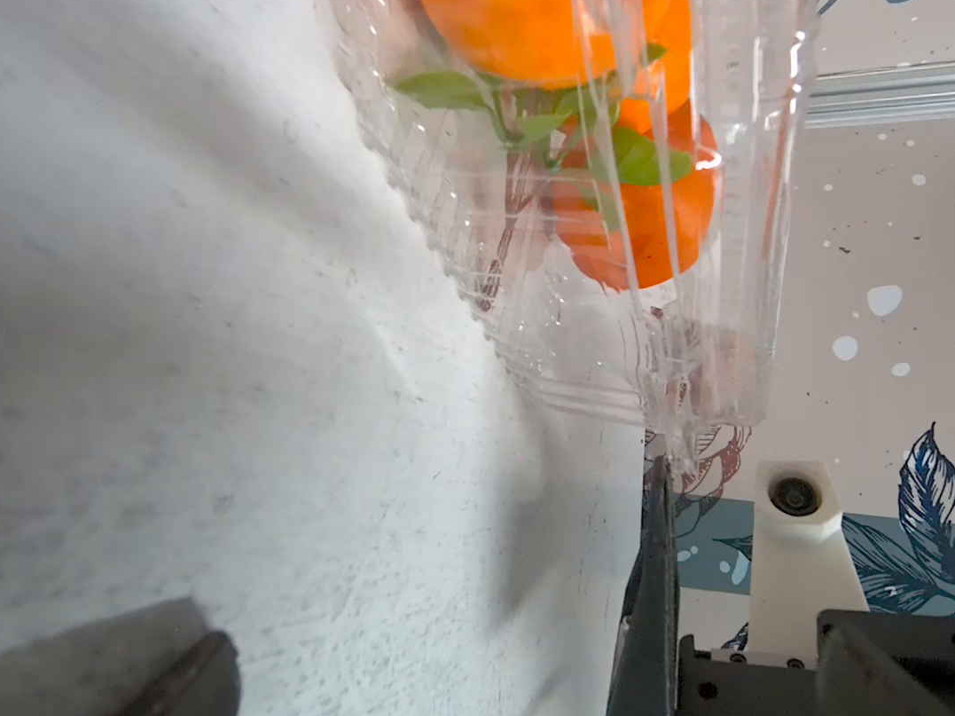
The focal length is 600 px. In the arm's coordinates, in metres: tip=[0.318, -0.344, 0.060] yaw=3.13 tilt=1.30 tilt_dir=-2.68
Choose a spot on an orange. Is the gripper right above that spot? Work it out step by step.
Orange: pixel (496, 14)
Going straight down, the gripper lands at: (274, 609)
Offset right in the image ≈ 0.021 m
Offset up in the image ≈ 0.105 m
Image right, in the arm's axes = (cos(yaw), sin(yaw)) = (cos(3.13), sin(3.13)) = (-1.000, 0.012)
Image up, in the arm's axes = (-sin(yaw), cos(yaw)) = (-0.012, -1.000)
Move = offset right × image right + offset up × image up = 0.021 × (-1.000, 0.012) + 0.105 × (-0.012, -1.000) = (-0.022, -0.105) m
Target = tip + move = (0.318, -0.344) + (-0.022, -0.105) = (0.296, -0.449) m
Length of the move = √((-0.022)² + (-0.105)²) = 0.107 m
Lined up (within 0.02 m)? 0.107 ≥ 0.02, so no
